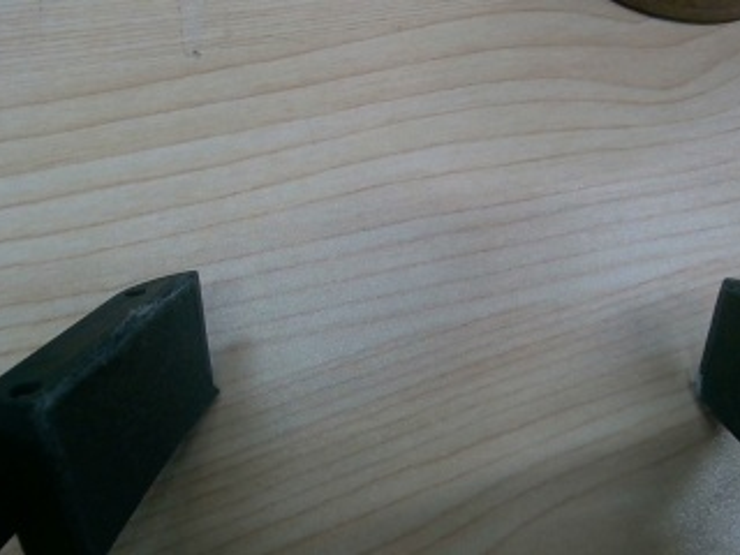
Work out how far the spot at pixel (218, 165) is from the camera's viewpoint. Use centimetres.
11.7 cm
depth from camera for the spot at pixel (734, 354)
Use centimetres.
7.4 cm
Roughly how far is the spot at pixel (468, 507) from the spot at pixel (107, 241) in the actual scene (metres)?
0.090 m
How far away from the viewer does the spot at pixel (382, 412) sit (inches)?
3.6 in
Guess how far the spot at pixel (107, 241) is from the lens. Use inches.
4.3 in
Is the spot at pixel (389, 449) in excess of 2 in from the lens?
yes
